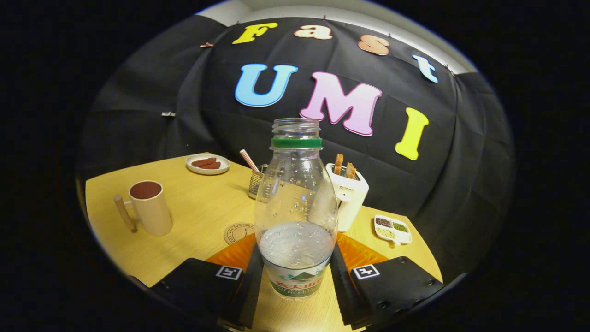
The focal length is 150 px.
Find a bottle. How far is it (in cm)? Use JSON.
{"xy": [296, 208], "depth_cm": 8.9}
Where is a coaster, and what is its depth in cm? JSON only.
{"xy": [240, 229], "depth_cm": 30.5}
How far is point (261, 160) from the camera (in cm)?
73.3
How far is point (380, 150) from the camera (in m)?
0.627
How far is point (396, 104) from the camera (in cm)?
56.4
